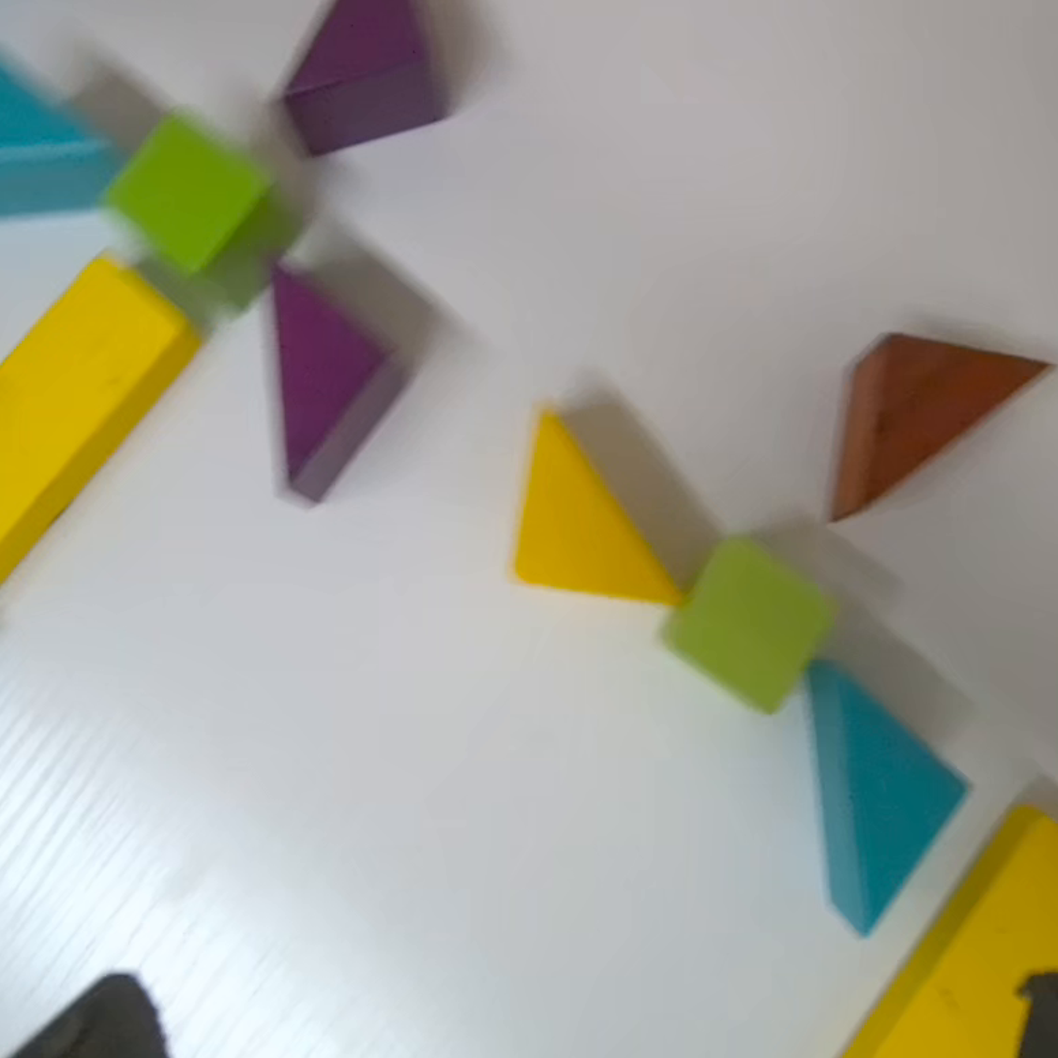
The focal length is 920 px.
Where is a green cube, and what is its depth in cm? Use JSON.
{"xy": [749, 627], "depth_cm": 21.4}
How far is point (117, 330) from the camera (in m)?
0.235
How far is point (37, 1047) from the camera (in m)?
0.082
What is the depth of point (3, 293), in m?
0.248
